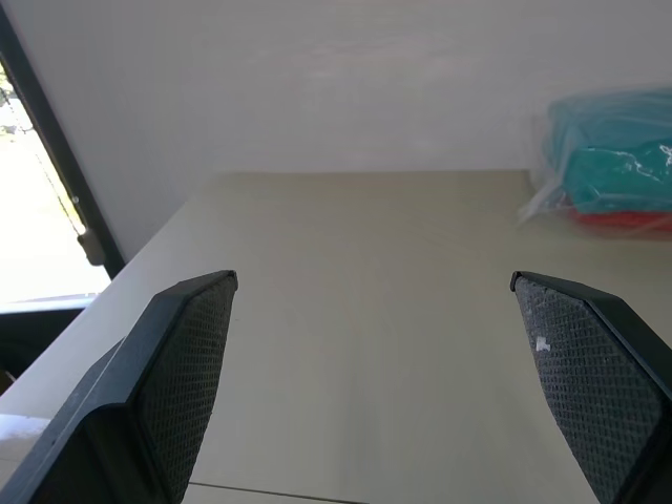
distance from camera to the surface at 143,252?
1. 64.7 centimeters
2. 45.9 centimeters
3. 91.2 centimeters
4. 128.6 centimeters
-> 2.
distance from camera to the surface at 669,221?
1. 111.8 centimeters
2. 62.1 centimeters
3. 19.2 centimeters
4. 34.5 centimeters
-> 4.
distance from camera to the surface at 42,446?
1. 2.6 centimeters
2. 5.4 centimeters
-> 2.
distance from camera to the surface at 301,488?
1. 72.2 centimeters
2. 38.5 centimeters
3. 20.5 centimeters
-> 3.
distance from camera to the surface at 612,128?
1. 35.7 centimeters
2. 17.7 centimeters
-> 1.
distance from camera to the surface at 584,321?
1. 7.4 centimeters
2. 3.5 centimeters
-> 1.
